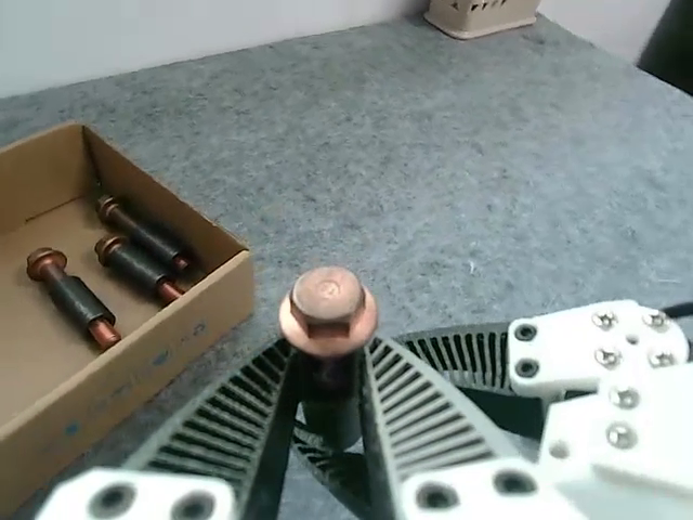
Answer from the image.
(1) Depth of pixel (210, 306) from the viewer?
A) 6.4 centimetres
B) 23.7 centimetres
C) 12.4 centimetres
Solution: B
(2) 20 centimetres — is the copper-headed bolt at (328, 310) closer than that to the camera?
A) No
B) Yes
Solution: B
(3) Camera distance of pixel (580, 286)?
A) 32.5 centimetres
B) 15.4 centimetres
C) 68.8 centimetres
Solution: A
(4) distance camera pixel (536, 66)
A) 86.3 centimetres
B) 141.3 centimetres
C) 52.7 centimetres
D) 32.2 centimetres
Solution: C
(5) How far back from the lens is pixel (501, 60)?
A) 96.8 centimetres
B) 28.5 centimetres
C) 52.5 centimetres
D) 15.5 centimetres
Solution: C
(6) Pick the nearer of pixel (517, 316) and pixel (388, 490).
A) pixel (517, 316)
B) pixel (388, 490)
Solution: B
